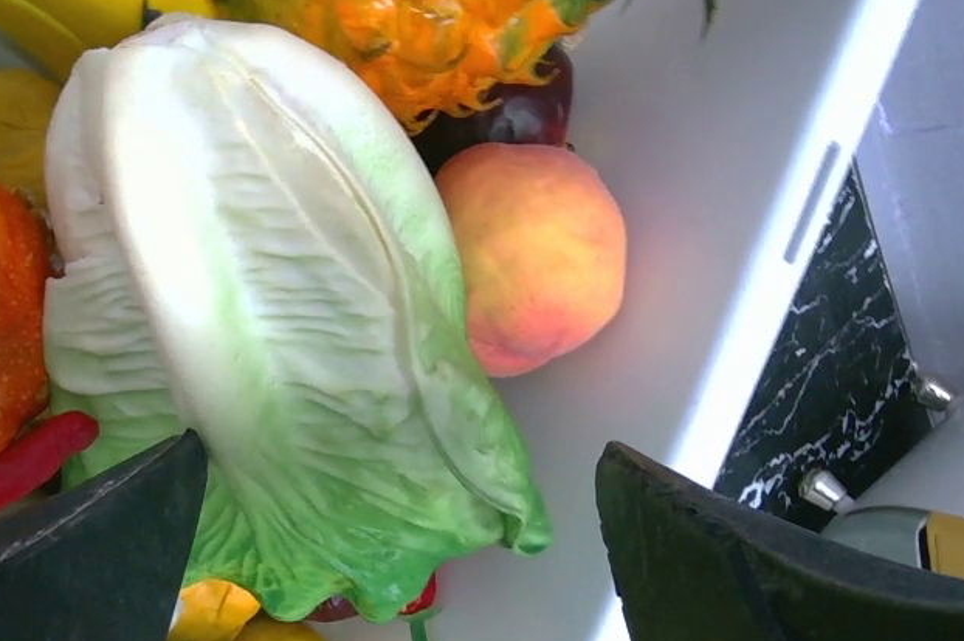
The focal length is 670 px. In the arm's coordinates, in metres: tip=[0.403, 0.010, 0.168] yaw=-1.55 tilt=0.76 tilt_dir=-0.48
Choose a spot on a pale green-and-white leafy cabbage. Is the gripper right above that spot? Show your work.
Pale green-and-white leafy cabbage: pixel (271, 304)
Spot straight below the gripper: (376, 440)
Gap right in the image: about -0.024 m
Gap up in the image: about 0.035 m
Image right, in the arm's axes = (cos(yaw), sin(yaw)) = (cos(-1.55), sin(-1.55)) = (0.021, -1.000)
Image up, in the arm's axes = (-sin(yaw), cos(yaw)) = (1.000, 0.021)
Move = gap right * image right + gap up * image up = -0.024 * (0.021, -1.000) + 0.035 * (1.000, 0.021) = (0.034, 0.025) m
Target = tip + move = (0.403, 0.010) + (0.034, 0.025) = (0.437, 0.035) m
Length of the move = sqrt(0.034^2 + 0.025^2) = 0.042 m
Lined up (within 0.02 m)? 0.042 >= 0.02, so no
